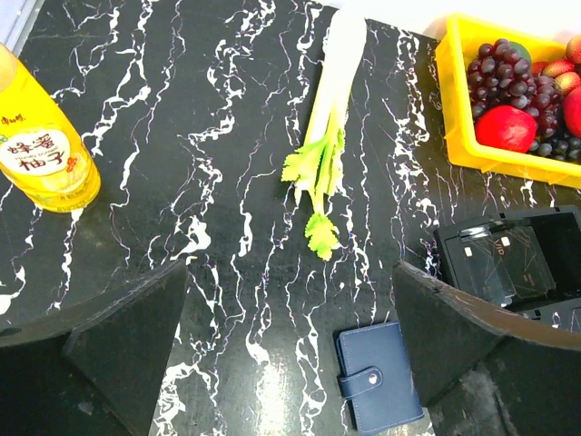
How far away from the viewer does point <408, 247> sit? 455 mm
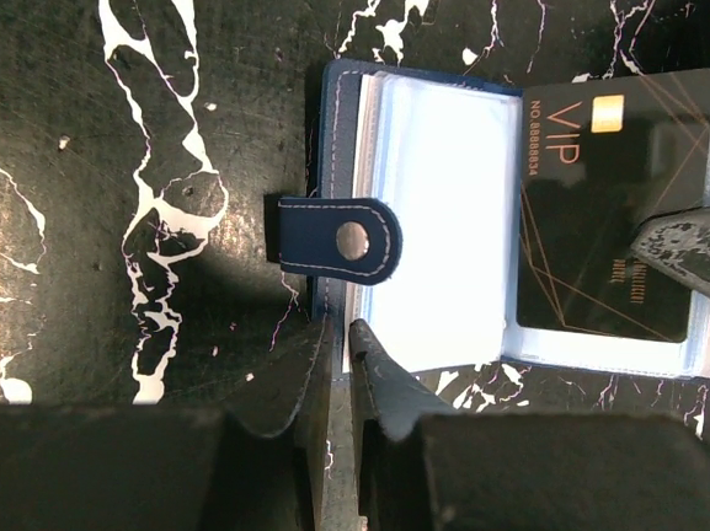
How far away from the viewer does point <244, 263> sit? 146 mm
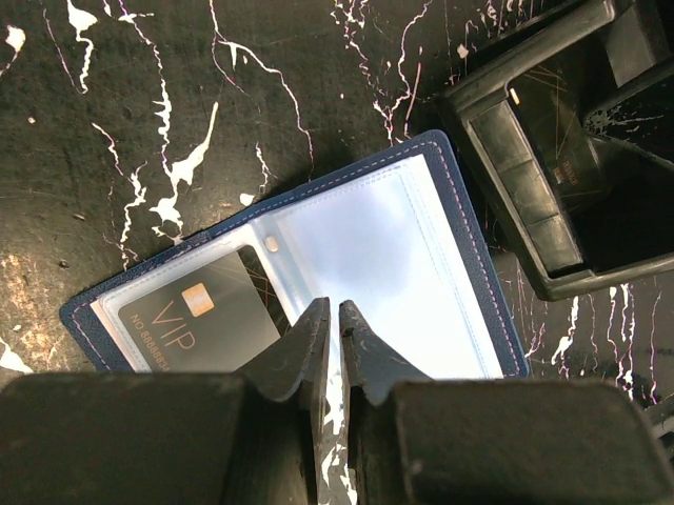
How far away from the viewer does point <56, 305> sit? 144 mm
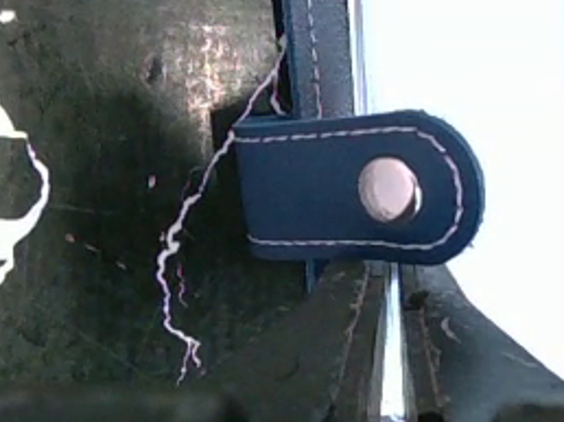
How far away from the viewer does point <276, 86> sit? 146 mm
